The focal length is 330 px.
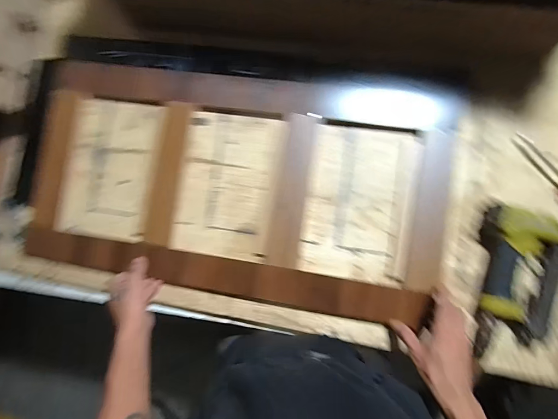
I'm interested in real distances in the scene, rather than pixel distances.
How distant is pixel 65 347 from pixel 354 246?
1702mm

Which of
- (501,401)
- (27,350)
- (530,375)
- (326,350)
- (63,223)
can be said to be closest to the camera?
(326,350)

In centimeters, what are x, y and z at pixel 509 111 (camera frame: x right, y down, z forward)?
(39.4, -16.7, 59.8)

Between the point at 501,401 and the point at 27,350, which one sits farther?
the point at 27,350

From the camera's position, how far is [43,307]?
1505 mm

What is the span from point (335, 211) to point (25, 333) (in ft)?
5.446

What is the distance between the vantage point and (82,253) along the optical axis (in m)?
0.605

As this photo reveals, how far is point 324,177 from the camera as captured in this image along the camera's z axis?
1.947 feet

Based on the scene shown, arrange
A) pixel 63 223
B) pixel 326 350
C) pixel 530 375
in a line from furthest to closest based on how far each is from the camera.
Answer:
pixel 63 223
pixel 530 375
pixel 326 350

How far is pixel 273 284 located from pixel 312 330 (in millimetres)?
102

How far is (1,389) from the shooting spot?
1423mm

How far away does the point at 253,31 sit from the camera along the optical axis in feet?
1.867

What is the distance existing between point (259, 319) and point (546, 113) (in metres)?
0.605

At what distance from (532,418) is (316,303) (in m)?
1.254

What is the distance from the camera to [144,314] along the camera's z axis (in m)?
0.477

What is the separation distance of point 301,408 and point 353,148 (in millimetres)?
434

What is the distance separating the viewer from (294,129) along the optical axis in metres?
0.601

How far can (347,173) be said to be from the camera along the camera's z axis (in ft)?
1.954

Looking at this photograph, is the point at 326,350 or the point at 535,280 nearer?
the point at 326,350

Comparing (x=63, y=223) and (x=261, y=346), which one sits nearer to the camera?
(x=261, y=346)

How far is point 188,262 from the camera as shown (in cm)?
57.5

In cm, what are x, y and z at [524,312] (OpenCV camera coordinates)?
(38.0, 16.1, 53.3)

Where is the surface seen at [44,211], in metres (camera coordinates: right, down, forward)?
(-0.460, 0.004, 0.619)
